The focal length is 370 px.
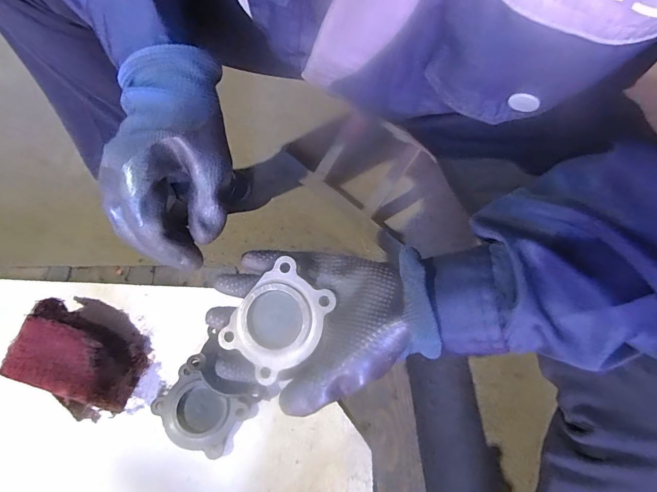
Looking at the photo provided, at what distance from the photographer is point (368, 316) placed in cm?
25.5

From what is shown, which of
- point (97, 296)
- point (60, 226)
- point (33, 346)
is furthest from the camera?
point (60, 226)

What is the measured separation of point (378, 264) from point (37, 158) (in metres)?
0.69

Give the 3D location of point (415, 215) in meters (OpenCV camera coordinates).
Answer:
(0.149, -0.053, 0.661)

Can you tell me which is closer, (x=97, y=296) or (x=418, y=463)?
(x=418, y=463)

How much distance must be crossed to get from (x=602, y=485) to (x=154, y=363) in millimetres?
392

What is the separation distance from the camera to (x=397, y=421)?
15.48 inches

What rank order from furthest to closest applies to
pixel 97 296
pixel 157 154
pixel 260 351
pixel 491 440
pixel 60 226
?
pixel 60 226
pixel 491 440
pixel 97 296
pixel 260 351
pixel 157 154

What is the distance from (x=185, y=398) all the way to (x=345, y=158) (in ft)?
1.47

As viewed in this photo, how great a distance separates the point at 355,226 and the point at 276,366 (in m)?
0.40

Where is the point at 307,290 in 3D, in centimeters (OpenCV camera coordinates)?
(-1.6, 3.4, 28.0)

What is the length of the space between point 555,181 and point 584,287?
8.2cm

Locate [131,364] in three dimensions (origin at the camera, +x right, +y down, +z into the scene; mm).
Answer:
(-202, 122, 372)

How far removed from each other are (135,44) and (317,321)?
22.1cm

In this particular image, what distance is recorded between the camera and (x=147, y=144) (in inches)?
8.67

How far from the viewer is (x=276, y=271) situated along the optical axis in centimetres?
28.6

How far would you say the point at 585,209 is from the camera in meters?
0.25

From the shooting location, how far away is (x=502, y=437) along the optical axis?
20.11 inches

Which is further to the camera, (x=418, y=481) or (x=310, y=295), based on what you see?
(x=418, y=481)

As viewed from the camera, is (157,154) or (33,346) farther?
(33,346)

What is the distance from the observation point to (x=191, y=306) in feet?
1.36

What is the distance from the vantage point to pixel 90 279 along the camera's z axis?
42.4 centimetres

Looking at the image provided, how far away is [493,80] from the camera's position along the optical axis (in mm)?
182
